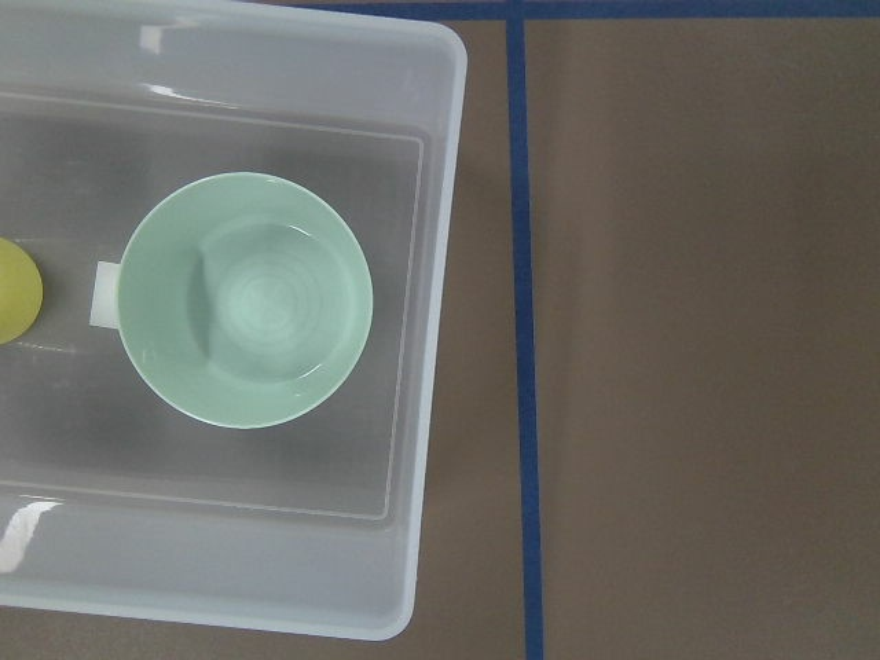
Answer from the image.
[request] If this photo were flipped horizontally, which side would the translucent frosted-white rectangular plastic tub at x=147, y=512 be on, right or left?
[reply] Right.
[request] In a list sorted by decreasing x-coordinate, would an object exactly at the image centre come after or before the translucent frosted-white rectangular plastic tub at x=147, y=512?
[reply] Before.
